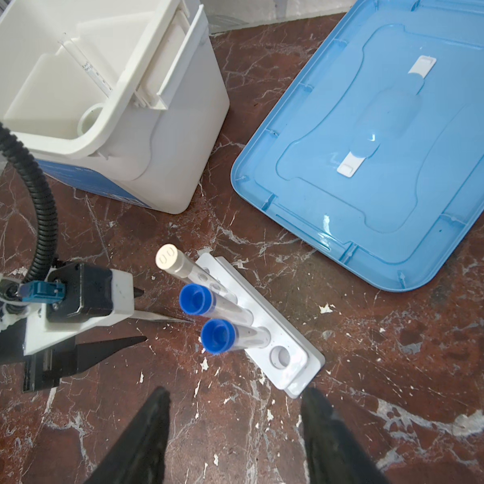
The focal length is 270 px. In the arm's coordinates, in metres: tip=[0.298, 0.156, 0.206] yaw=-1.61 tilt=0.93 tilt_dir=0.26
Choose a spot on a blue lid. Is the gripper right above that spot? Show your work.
Blue lid: pixel (388, 145)
Where the gripper would land: (304, 379)
Gap right in the picture ≈ 0.116 m
Gap up in the picture ≈ 0.221 m
Picture right, in the arm's axes = (cos(yaw), sin(yaw)) = (cos(-1.61), sin(-1.61)) = (-0.039, -0.999)
Picture up, in the arm's axes = (-sin(yaw), cos(yaw)) = (0.999, -0.039)
Move = gap right × picture right + gap up × picture up = 0.116 × (-0.039, -0.999) + 0.221 × (0.999, -0.039) = (0.216, -0.125) m
Goal = tip + move = (0.298, 0.156) + (0.216, -0.125) = (0.514, 0.031) m
Distance to move = √(0.216² + (-0.125)²) = 0.250 m
Lined up (within 0.02 m)? 0.250 ≥ 0.02, so no
